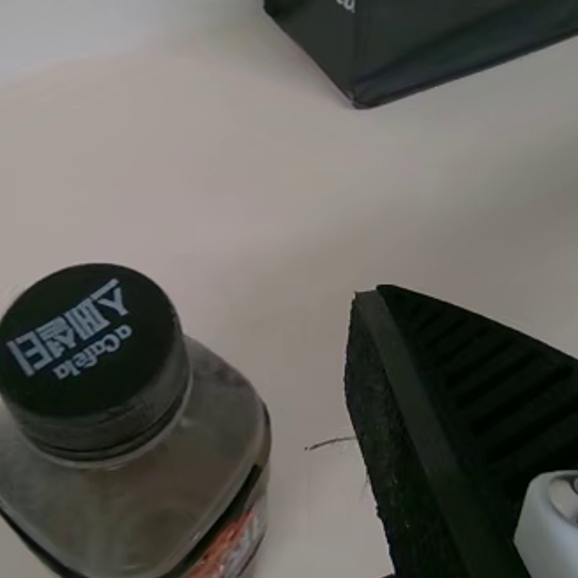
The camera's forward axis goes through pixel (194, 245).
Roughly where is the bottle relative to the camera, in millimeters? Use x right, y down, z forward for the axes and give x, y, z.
-14, 39, 137
